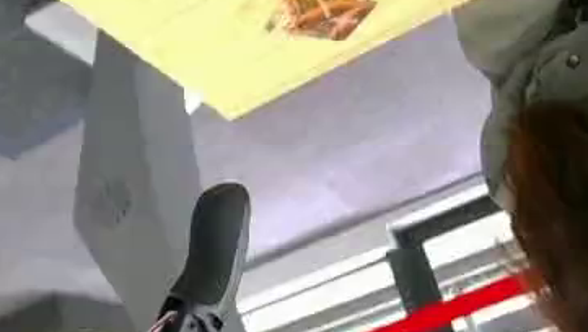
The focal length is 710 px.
how far away is the point at column 28, row 21 from the camera in this shot
(Unit: m) Answer: 1.58
Is the distance from the camera to the point at column 196, row 21 smaller than the distance from the camera to the point at column 7, row 2? True or false? Answer: True
Camera-to-point at column 101, row 321 range in m? Answer: 3.54
depth of the point at column 434, row 82
(Unit: m) Answer: 2.58
which one closer to camera, the point at column 396, row 196 or the point at column 362, row 36? Answer: point at column 362, row 36
